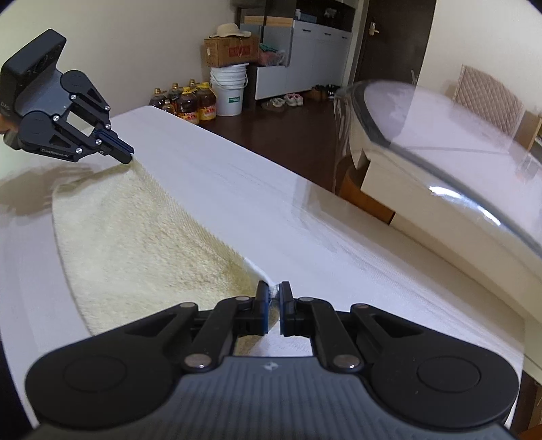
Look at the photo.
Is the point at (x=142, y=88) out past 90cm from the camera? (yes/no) Yes
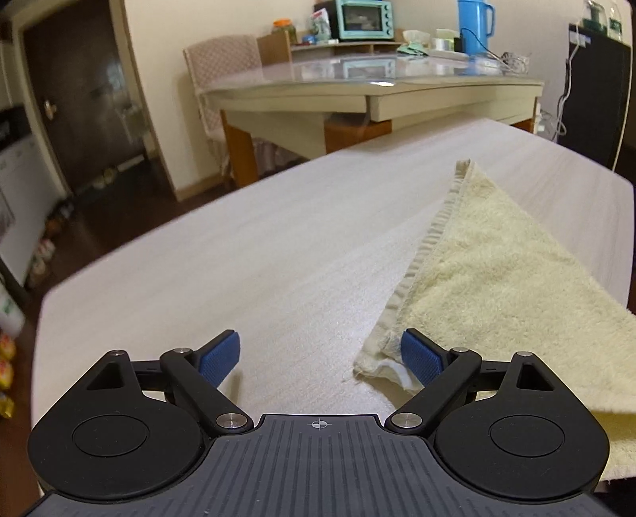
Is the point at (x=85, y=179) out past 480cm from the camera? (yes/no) No
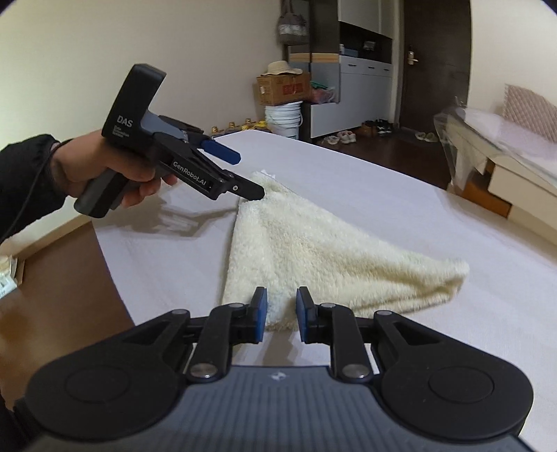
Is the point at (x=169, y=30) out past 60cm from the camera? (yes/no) Yes
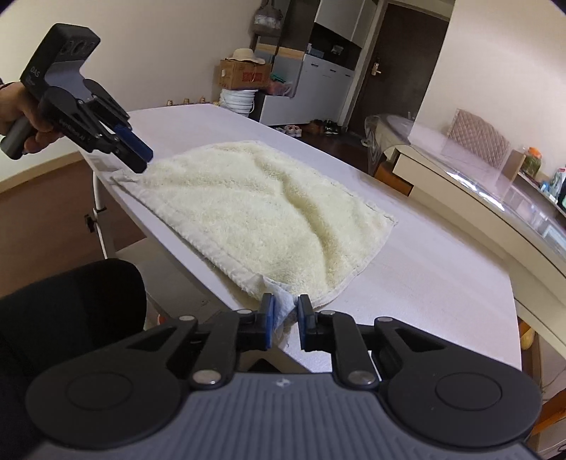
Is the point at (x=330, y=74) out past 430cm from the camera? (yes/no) No
